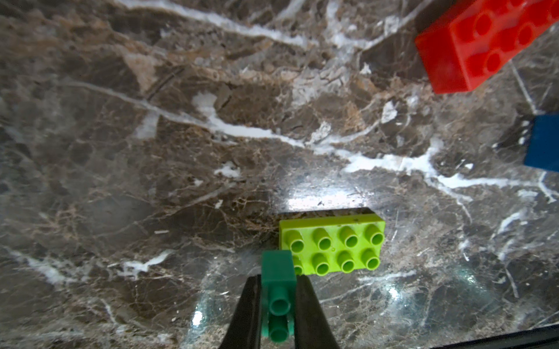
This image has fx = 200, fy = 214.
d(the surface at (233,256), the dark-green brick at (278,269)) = 41 millimeters
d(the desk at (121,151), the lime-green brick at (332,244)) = 117 millimeters
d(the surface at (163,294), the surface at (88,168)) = 79 millimeters
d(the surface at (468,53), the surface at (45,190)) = 204 millimeters
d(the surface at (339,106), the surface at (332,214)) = 60 millimeters
